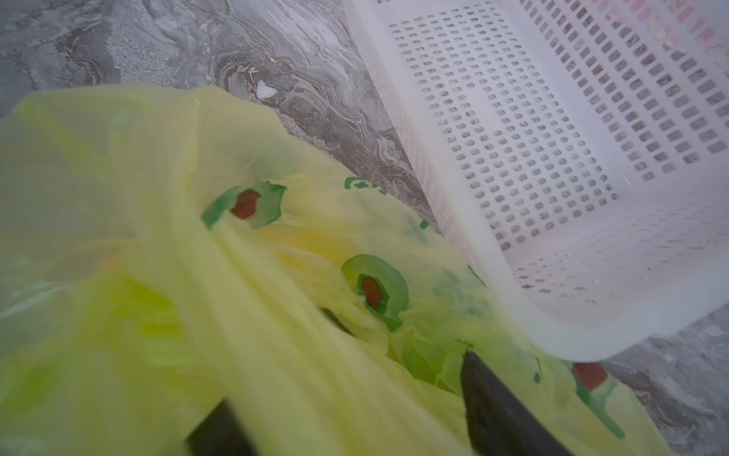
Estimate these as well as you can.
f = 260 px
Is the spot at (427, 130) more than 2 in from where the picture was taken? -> yes
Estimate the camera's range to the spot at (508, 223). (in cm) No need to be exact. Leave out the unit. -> 23
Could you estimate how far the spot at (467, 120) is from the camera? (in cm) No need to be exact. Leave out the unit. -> 25
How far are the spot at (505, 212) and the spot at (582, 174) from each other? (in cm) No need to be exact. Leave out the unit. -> 9
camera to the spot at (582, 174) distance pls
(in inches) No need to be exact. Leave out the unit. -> 10
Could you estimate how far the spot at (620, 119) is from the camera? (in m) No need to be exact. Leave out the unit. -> 0.24
